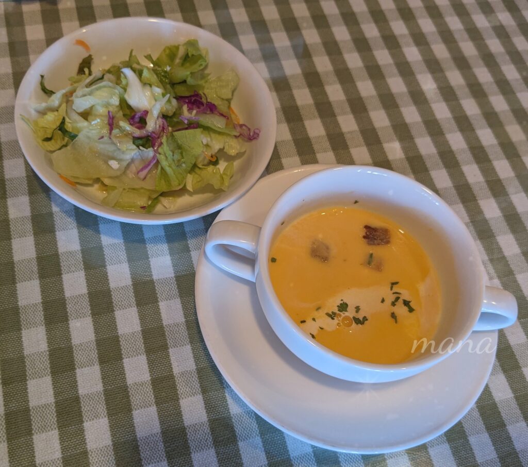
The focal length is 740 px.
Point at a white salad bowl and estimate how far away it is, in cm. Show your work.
Location: (116, 51)
Edge pixels: (23, 81), (274, 135)
Size in pixels = √((274 − 23)² + (135 − 81)²) = 257 px
Real size ≈ 15.6 cm
Depth = focal length × real size ÷ size in pixels = 740 × 15.6 ÷ 257 = 44.9 cm
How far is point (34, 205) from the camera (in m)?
0.425
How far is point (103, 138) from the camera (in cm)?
43.1
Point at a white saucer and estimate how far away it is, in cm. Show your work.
Location: (313, 388)
Edge pixels: (197, 281), (438, 435)
Size in pixels = √((438 − 197)² + (435 − 281)²) = 286 px
Real size ≈ 14.1 cm
Depth = focal length × real size ÷ size in pixels = 740 × 14.1 ÷ 286 = 36.5 cm
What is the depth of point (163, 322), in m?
0.399
